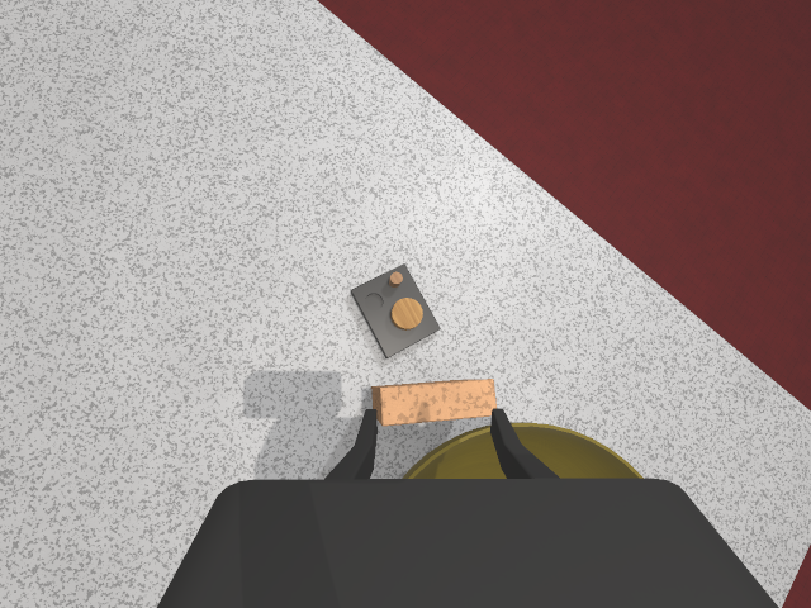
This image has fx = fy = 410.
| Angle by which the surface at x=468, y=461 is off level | 46° |
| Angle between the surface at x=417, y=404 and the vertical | 90° |
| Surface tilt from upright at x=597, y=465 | 18° |
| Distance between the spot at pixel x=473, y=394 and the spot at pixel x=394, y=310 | 0.11 m |
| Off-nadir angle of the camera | 13° |
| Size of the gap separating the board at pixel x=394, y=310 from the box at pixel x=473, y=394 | 0.02 m |
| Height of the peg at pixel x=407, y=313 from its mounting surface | 0.01 m |
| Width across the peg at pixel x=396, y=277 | 0.01 m |
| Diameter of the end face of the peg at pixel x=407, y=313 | 0.03 m |
